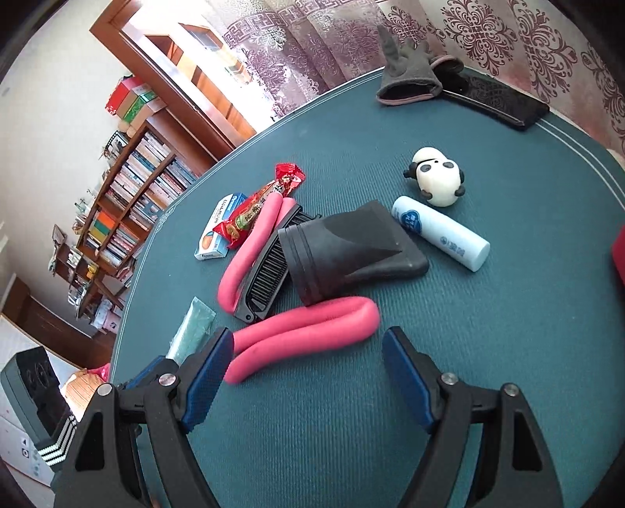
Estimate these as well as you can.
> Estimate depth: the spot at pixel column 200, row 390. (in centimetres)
Roughly 7.2 cm.
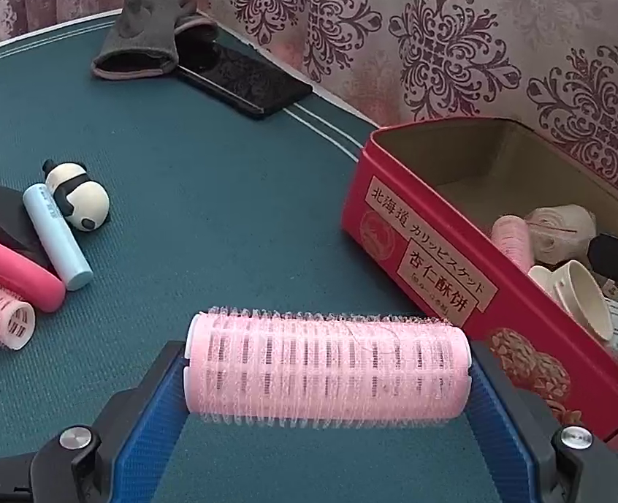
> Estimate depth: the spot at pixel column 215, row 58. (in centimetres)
Roughly 42.1 cm.
